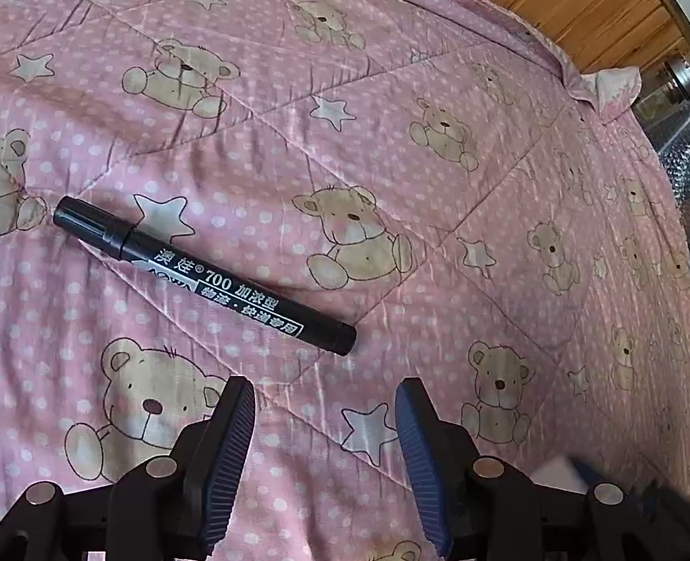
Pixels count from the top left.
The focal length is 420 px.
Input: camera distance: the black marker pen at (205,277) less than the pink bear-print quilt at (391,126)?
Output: yep
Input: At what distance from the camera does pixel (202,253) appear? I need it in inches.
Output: approximately 6.4 inches
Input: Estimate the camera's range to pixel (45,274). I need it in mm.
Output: approximately 129 millimeters
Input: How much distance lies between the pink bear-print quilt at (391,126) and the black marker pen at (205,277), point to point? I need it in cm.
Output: approximately 16.0 centimeters
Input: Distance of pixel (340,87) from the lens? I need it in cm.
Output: approximately 24.3 centimeters
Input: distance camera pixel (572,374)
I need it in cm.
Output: approximately 25.2 centimeters
